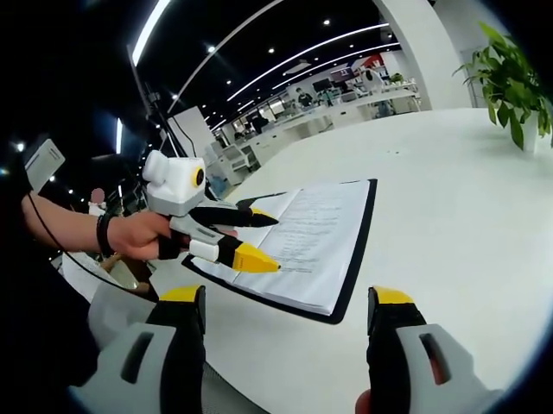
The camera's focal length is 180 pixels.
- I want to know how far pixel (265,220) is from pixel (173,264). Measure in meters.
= 0.418
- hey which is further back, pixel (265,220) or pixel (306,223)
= pixel (306,223)
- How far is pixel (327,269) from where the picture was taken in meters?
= 0.230
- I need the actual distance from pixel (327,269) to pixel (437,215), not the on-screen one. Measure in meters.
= 0.194
